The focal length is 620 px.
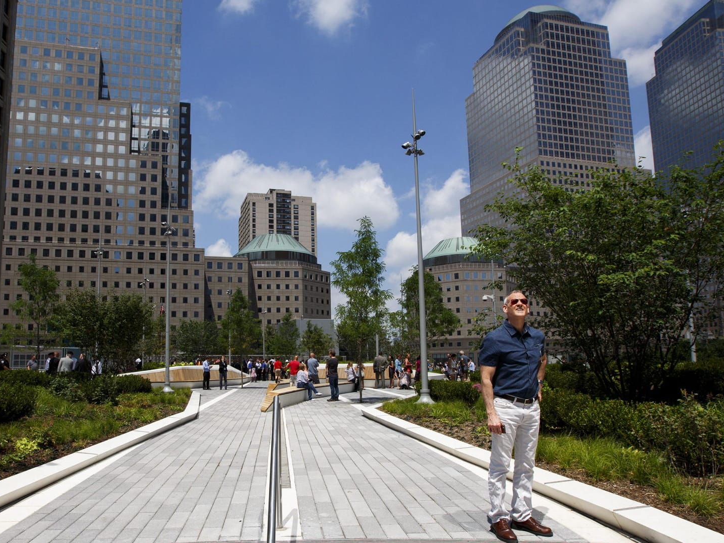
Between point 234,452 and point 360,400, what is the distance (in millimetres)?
13157

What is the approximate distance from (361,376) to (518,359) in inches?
779

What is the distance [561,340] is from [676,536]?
32.7 feet

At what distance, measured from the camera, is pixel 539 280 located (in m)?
14.2

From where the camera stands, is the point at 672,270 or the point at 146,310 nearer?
the point at 672,270

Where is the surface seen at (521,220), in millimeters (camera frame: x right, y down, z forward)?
(3685, -1169, 14497)

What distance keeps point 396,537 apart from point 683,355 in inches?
447

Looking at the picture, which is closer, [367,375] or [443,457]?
[443,457]

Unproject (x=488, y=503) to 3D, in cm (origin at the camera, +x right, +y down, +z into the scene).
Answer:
(134, 246, 663)

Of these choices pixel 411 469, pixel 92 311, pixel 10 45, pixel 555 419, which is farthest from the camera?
pixel 10 45

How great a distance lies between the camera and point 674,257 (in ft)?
43.1

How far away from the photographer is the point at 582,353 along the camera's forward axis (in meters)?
15.2

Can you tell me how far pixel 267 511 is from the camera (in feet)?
12.8

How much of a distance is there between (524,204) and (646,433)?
7.41m

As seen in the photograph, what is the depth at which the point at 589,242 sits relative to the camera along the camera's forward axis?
1305cm

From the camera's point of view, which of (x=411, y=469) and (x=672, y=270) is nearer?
(x=411, y=469)

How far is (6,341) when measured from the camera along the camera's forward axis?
58.3 m

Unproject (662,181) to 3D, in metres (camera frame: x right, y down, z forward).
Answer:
(6.78, -2.03, 14.21)

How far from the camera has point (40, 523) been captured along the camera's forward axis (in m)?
5.86

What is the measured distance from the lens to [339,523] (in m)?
5.85

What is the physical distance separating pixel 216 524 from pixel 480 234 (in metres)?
11.0

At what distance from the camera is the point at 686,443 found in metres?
7.49

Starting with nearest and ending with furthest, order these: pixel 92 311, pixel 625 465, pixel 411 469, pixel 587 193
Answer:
pixel 625 465
pixel 411 469
pixel 587 193
pixel 92 311
